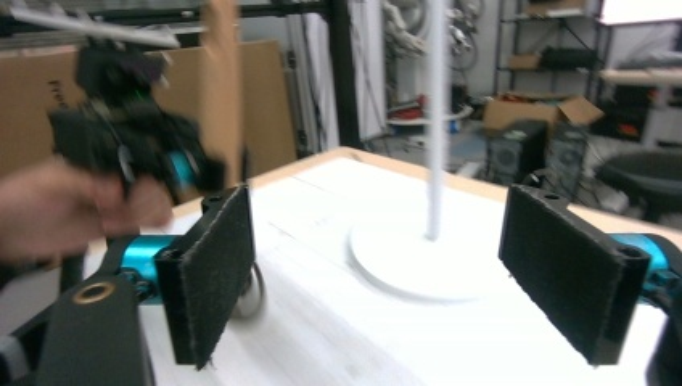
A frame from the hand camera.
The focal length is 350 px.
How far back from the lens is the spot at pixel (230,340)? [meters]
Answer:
I'd estimate 0.332 m.
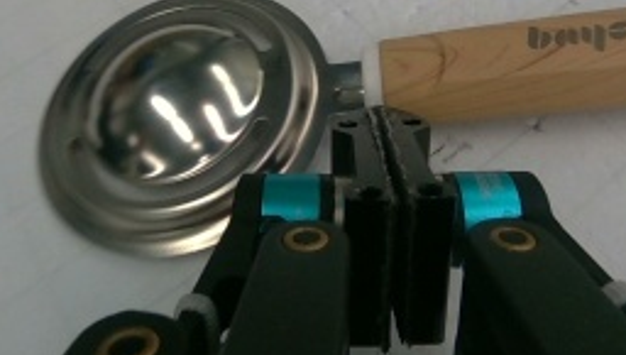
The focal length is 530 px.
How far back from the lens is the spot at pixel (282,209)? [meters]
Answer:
I'd estimate 0.081 m.
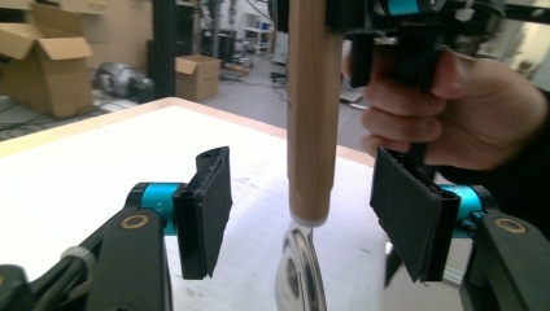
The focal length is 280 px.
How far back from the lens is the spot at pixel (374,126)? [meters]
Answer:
I'd estimate 0.178 m.
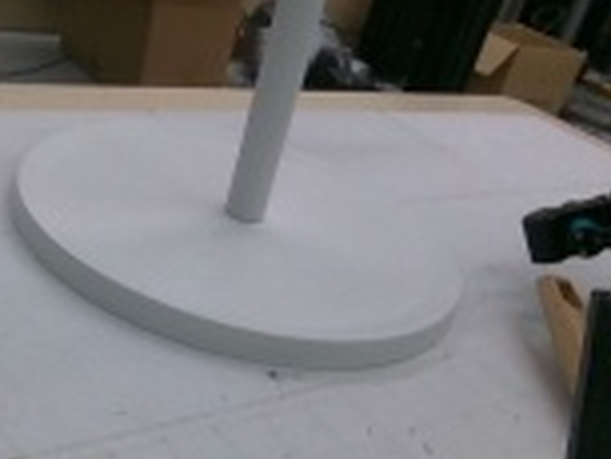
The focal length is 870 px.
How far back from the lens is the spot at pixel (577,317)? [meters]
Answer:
I'd estimate 0.397 m.
